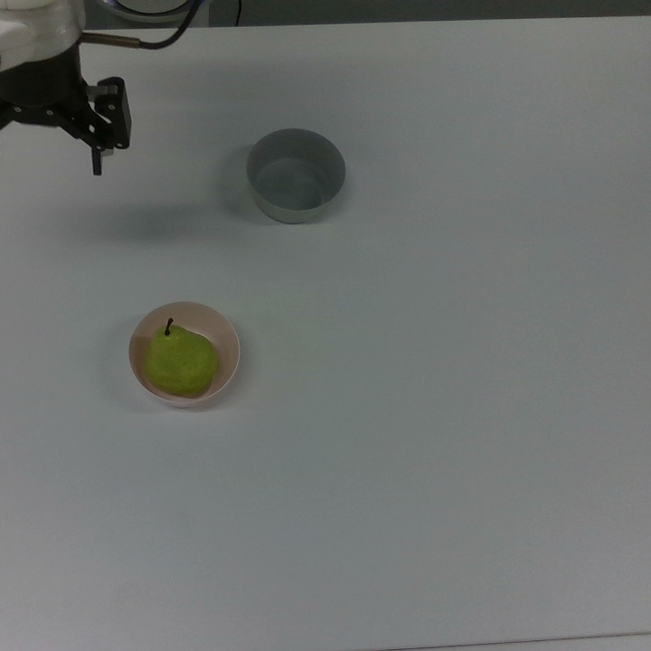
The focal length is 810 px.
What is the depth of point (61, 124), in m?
0.662
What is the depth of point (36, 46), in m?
0.554
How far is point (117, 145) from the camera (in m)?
0.690
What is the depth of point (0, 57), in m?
0.546
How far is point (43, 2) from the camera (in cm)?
52.7
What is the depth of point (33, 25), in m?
0.537
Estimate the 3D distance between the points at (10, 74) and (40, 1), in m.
0.079
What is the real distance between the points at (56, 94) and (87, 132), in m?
0.066
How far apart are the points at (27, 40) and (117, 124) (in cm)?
13.4
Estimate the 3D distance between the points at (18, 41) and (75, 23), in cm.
4.6
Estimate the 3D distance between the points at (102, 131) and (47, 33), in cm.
15.0
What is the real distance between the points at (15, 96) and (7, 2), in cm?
9.8
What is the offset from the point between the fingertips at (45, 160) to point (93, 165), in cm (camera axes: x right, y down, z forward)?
4.6, 0.8, -1.4
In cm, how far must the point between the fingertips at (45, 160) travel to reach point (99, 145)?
7.0
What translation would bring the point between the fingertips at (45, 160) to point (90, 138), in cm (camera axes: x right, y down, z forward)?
4.9, -0.8, -5.0
